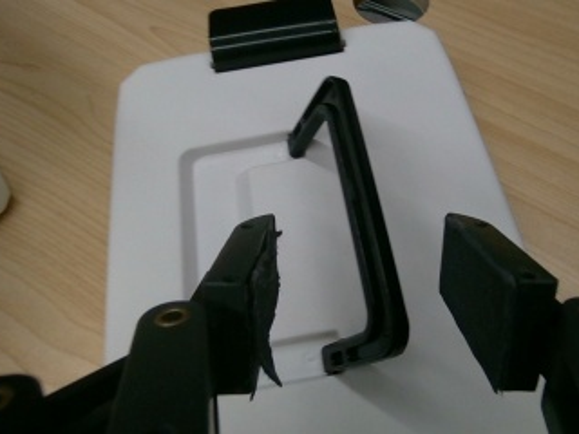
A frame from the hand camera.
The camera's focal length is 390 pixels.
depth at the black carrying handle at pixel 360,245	127 mm.
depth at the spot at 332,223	174 mm.
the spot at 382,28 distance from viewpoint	212 mm.
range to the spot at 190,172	194 mm.
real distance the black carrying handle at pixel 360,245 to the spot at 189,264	81 mm.
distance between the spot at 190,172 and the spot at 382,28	130 mm.
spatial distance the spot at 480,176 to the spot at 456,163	12 mm.
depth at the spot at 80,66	258 mm.
